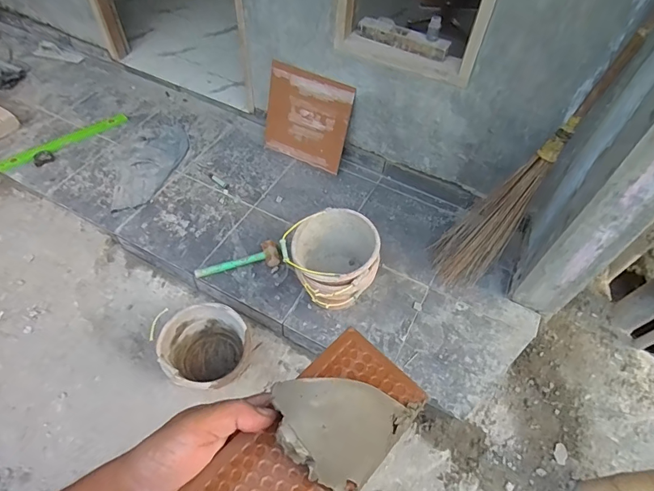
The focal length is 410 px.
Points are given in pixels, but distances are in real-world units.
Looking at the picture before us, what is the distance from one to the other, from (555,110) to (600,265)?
0.53 meters

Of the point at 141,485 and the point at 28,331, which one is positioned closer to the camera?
the point at 141,485

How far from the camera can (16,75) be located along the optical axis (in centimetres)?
224.4

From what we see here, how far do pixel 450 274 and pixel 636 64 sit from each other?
853 mm

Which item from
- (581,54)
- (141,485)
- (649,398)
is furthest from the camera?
(649,398)

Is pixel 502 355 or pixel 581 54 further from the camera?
pixel 502 355

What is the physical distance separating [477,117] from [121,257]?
5.022 ft

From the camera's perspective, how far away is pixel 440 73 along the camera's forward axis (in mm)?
1504

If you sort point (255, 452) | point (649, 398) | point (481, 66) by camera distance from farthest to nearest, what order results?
point (649, 398)
point (481, 66)
point (255, 452)

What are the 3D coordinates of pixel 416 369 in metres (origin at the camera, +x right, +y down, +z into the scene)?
(0.303, 0.419, 1.368)

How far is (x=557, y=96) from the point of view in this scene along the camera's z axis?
4.377 feet

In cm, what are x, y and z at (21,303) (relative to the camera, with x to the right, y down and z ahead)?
(-119.1, 22.4, 158.2)

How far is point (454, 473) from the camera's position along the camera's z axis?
1.35 meters

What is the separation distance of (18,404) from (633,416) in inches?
87.31

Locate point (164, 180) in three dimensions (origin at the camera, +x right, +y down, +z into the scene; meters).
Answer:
(-0.730, -0.291, 1.821)

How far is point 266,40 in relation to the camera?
174.2 centimetres

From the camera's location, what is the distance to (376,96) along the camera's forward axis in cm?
165.5

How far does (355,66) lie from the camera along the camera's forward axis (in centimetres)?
161.8

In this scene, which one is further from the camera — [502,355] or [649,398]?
[649,398]

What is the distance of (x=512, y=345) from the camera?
56.49 inches

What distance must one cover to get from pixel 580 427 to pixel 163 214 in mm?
1804

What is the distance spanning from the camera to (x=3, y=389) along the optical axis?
4.703 ft

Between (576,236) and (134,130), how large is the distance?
77.57 inches
